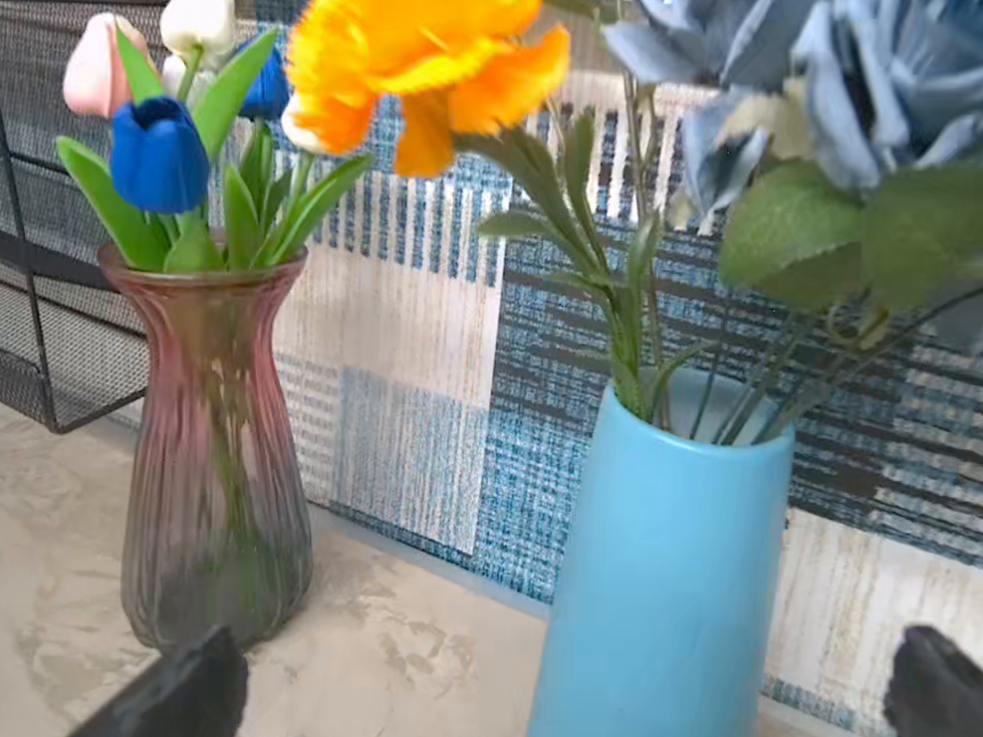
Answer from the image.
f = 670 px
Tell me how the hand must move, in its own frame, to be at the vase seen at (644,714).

3.2 cm right, 15.5 cm down, 9.4 cm forward

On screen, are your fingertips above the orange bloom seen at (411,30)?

no

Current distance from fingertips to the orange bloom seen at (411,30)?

13.4 cm

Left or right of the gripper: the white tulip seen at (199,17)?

left

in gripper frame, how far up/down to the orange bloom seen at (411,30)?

6.7 cm up

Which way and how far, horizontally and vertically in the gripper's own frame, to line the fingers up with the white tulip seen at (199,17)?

18.6 cm left, 4.8 cm up

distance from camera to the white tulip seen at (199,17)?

35.2 cm

